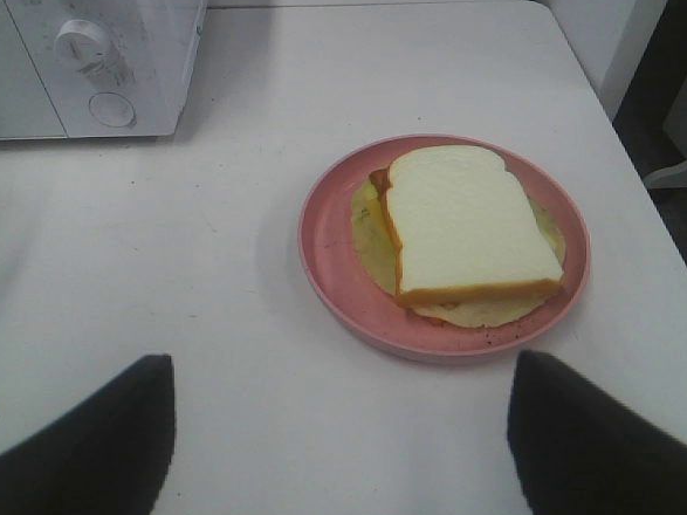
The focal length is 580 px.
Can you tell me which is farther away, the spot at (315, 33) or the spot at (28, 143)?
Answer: the spot at (315, 33)
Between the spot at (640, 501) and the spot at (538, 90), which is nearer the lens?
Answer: the spot at (640, 501)
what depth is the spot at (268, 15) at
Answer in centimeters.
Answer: 66.8 centimeters
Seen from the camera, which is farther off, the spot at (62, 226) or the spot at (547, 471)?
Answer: the spot at (62, 226)
